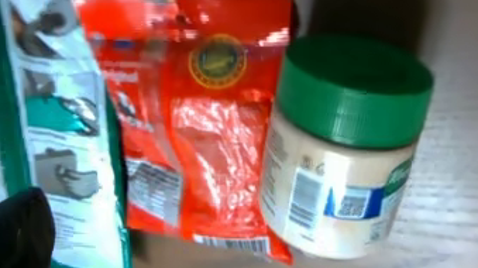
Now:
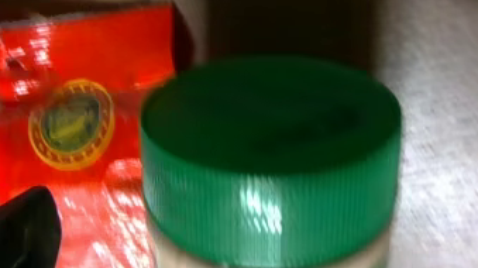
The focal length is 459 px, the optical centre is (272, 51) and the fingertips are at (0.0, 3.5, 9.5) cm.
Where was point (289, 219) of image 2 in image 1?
[364, 117]
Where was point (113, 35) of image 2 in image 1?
[250, 10]
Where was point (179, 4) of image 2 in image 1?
out of view
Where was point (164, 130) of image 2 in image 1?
[298, 57]
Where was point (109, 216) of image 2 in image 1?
[233, 124]
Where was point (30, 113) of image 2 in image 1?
[190, 50]
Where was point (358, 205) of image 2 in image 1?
[401, 121]
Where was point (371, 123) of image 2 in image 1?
[413, 80]
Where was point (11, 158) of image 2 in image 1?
[175, 77]
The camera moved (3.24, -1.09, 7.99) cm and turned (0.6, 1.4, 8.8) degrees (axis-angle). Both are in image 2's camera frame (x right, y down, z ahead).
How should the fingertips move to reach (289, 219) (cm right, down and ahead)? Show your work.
In image 1: (364, 117)
Lens distortion: small
With the camera's turn undone = (364, 117) rotated by (-0.6, -1.4, -8.8) degrees = (362, 108)
Disparity in y = 108 − 219 = -111 px
Pixels from centre = 108 − 51 = 57 px
Depth = (focal length × move down − pixels from centre × move ahead) / disparity = (459 × (-1.09) − 57 × 7.99) / (-111) = (-500.31 − 455.43) / (-111) = -955.74 / (-111) = 8.6 cm
Right of the camera = (x − centre x) × depth / focal length = (289 − 272) × 8.6 / 459 = 0.3 cm
Down from the camera = (y − centre y) × depth / focal length = (219 − 51) × 8.6 / 459 = 3.1 cm
Offset = (right, down, depth) − fingertips = (0.3, 3.1, 8.6) − (0.0, 3.5, 9.5) = (0.3, -0.4, -0.9) cm
Between the fingers? yes
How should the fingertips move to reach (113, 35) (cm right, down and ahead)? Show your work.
In image 1: (250, 10)
Lens distortion: small
With the camera's turn undone = (250, 10) rotated by (-0.6, -1.4, -8.8) degrees = (233, 19)
Disparity in x = 233 − 113 = 120 px
Pixels from centre = 233 − 272 = -39 px
Depth = (focal length × move right − pixels from centre × move ahead) / disparity = (459 × 3.24 − (-39) × 7.99) / 120 = (1487.16 − (-311.61)) / 120 = 1798.77 / 120 = 15.0 cm
Right of the camera = (x − centre x) × depth / focal length = (113 − 272) × 15.0 / 459 = -5.2 cm
Down from the camera = (y − centre y) × depth / focal length = (35 − 51) × 15.0 / 459 = -0.5 cm
Offset = (right, down, depth) − fingertips = (-5.2, -0.5, 15.0) − (0.0, 3.5, 9.5) = (-5.2, -4.0, 5.5) cm
Between the fingers? no
